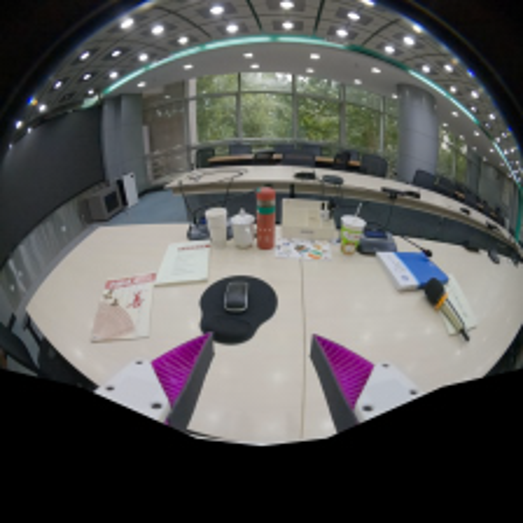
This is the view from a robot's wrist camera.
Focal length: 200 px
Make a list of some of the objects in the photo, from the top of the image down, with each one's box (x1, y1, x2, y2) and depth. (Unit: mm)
red thermos bottle: [257, 187, 276, 250], 660 mm
beige box: [283, 198, 336, 240], 846 mm
white lidded mug: [231, 208, 254, 247], 714 mm
white lidded mug: [205, 208, 226, 247], 705 mm
white paper cup: [341, 215, 367, 254], 653 mm
colorful sticker sheet: [276, 238, 332, 262], 771 mm
white paper booklet: [154, 240, 210, 285], 687 mm
blue book: [376, 252, 448, 290], 600 mm
red and white magazine: [91, 273, 156, 341], 517 mm
black mouse pad: [201, 276, 278, 343], 453 mm

